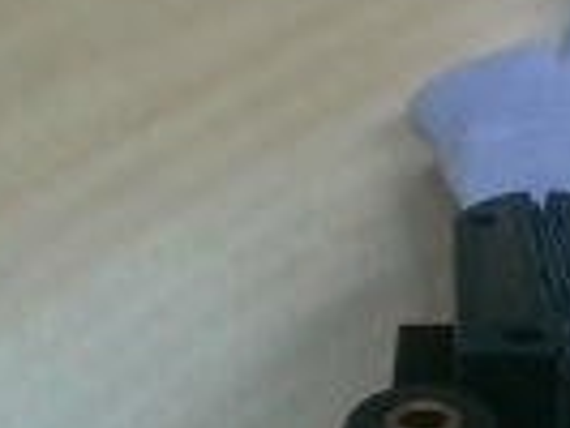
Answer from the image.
sensor-to-pixel (563,314) distance: 8 cm
3D dist pixel (225,104) to pixel (306,250): 3 cm
distance pixel (563,314) to pixel (482,216): 2 cm
direct distance pixel (460,130)–pixel (550,66): 2 cm
distance from camera to pixel (306,250): 14 cm
pixel (550,66) vs pixel (482,216) nearer: Pixel (482,216)
range to pixel (225,104): 15 cm
